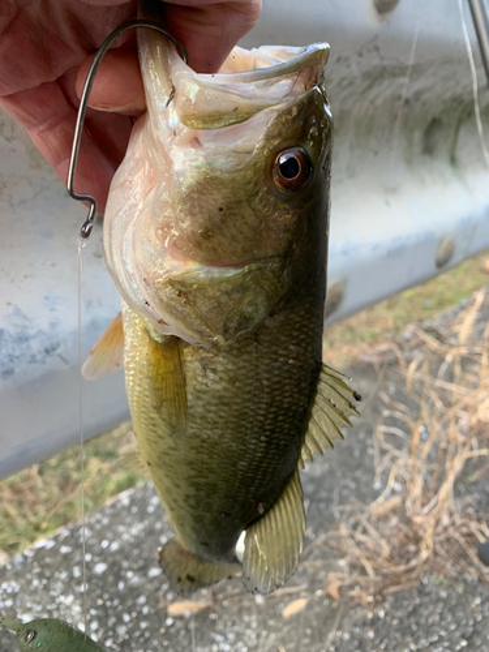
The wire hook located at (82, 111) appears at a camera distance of 17.2 centimetres.
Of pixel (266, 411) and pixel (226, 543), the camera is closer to pixel (266, 411).
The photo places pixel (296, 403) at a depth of 21.6 centimetres.
